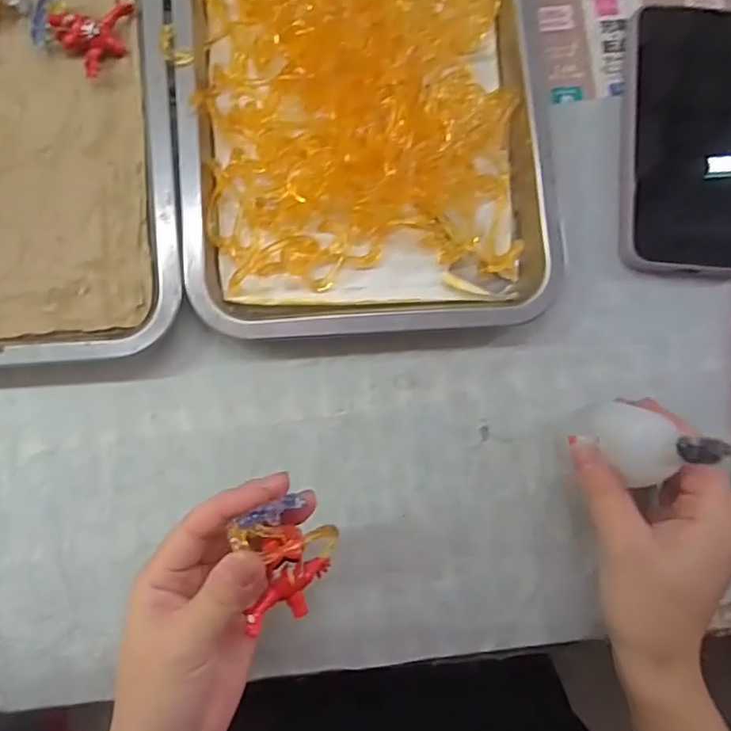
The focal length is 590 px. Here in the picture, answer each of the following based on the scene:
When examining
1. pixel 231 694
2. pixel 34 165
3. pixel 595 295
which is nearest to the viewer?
pixel 231 694

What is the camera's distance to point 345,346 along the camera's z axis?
0.342m

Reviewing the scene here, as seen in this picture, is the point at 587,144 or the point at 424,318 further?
the point at 587,144

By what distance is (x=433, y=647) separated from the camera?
0.325 metres

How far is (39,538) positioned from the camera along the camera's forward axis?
0.290 metres

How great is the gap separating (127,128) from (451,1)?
0.209 m

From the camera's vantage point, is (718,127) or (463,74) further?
(718,127)

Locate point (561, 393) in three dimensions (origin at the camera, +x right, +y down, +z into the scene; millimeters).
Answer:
(107, 18, 364)

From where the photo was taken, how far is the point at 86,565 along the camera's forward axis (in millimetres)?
293

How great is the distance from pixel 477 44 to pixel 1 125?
0.961 ft

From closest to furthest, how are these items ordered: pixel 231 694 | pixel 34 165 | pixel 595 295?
pixel 231 694 → pixel 34 165 → pixel 595 295

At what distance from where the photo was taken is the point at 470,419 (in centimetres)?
35.1

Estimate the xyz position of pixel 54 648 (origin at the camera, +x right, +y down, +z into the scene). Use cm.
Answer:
(-16.6, 15.1, 28.0)

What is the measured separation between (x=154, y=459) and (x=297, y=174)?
0.179 m

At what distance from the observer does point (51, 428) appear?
30.0cm

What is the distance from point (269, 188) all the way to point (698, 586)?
0.293m

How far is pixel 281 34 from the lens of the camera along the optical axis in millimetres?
327

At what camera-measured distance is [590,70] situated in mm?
402

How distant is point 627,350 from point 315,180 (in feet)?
0.674

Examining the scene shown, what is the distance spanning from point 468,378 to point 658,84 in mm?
215

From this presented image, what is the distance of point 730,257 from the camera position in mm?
392

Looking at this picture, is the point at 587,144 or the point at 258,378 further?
the point at 587,144

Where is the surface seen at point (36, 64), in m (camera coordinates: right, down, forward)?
(-0.200, -0.180, 0.330)
